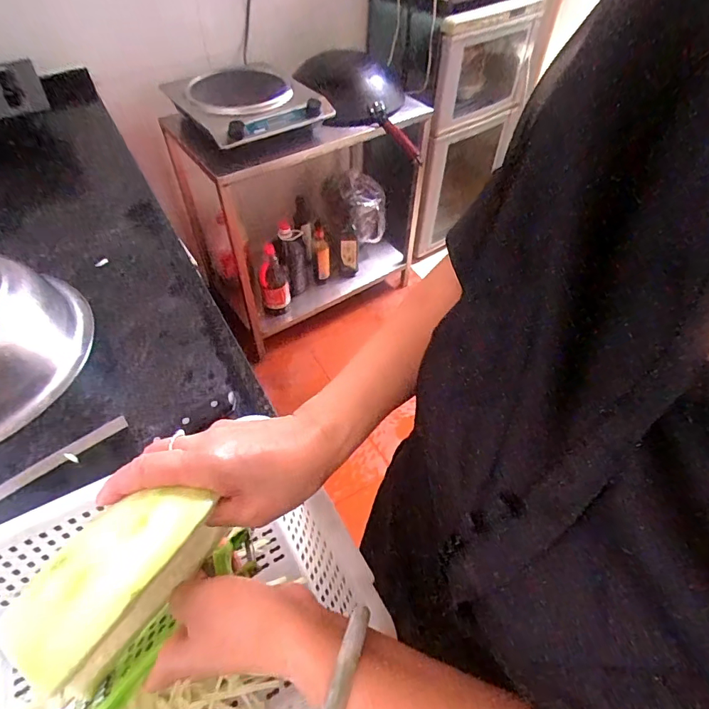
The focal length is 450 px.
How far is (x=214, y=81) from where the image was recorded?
4.388 feet

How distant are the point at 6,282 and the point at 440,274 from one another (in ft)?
1.95

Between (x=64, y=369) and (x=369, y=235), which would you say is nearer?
(x=64, y=369)

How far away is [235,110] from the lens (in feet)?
3.99

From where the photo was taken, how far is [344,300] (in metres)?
1.77

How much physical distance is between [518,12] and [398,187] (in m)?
0.70

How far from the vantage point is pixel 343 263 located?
174.2 cm

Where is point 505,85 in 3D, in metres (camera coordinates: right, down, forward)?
(0.613, -1.098, 1.855)

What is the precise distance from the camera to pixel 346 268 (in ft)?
5.85

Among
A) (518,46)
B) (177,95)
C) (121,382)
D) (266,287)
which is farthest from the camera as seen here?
(518,46)

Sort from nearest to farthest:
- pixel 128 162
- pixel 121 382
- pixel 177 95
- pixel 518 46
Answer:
pixel 121 382, pixel 128 162, pixel 177 95, pixel 518 46

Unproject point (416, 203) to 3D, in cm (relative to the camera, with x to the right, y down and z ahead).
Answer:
(25.1, -61.4, 185.4)

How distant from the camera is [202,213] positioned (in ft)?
6.64

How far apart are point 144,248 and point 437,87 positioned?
120.0cm

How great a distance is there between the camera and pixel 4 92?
3.385 feet

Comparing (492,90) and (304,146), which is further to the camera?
(492,90)

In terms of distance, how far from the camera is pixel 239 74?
1375mm

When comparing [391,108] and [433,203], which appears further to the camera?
[433,203]

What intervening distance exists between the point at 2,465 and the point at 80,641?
40.9 centimetres

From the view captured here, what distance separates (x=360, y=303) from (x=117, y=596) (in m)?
1.65

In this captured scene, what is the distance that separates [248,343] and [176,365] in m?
1.09

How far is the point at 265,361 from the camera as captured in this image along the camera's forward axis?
5.824 ft

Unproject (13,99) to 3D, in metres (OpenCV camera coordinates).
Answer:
(-0.793, -0.594, 1.056)
